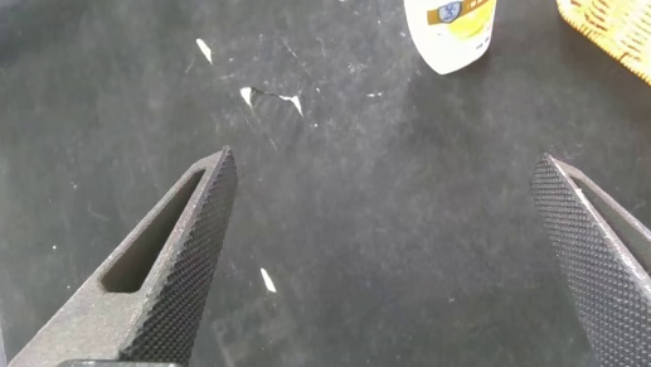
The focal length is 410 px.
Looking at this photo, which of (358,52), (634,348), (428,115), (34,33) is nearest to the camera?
(634,348)

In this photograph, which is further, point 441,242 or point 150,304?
point 441,242

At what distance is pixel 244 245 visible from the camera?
278 millimetres

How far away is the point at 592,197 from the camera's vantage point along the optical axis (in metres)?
0.099

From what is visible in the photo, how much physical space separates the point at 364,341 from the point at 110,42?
13.63 inches

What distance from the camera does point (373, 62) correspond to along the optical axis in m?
0.308

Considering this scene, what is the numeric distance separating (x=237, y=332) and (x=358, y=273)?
0.273 ft

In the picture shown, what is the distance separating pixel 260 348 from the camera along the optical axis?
248mm

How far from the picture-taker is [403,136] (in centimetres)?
27.7

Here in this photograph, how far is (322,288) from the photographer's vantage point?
25.2cm

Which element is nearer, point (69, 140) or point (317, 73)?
point (317, 73)

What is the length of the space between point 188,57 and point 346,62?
5.54 inches

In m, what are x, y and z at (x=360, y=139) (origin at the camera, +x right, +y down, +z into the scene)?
(0.025, -0.031, 0.285)

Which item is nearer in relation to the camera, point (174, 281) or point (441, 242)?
point (174, 281)

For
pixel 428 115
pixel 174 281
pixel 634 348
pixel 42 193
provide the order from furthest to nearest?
pixel 42 193 → pixel 428 115 → pixel 174 281 → pixel 634 348

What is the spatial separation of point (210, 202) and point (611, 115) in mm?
250

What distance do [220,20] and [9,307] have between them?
27.6 cm

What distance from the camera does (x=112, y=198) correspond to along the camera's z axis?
0.321m

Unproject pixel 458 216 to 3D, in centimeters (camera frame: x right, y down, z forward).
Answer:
(8.2, 2.0, 24.7)

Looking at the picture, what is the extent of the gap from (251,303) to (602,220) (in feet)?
0.701

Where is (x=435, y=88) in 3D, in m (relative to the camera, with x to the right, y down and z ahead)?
(0.078, -0.067, 0.285)

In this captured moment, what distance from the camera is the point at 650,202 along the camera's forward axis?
21.9 centimetres

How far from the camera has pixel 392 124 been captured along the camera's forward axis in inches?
11.16
